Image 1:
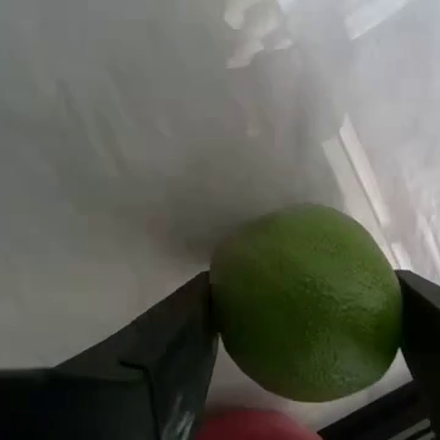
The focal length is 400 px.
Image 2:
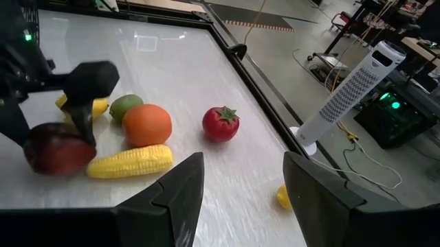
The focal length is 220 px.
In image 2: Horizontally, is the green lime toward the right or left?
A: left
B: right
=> A: left
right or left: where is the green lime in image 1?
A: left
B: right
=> B: right
